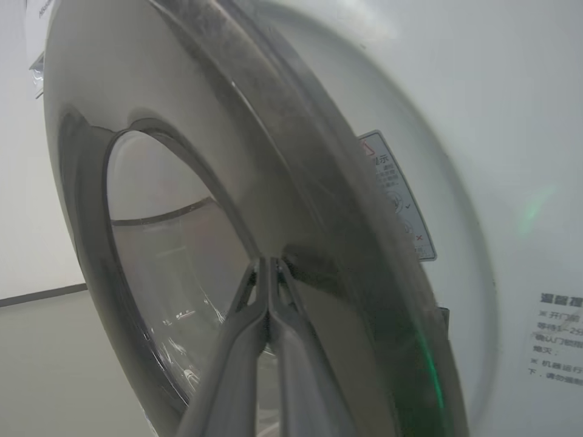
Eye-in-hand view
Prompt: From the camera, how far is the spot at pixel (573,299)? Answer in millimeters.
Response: 149 mm

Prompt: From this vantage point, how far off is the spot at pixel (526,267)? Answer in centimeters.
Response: 16.3 cm

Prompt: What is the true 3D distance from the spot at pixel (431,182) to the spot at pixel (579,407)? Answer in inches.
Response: 5.6 in

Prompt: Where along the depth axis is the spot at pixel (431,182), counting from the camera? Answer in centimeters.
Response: 18.7 cm

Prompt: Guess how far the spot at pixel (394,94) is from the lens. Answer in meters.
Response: 0.183 m

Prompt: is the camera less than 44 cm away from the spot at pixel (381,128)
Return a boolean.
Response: True

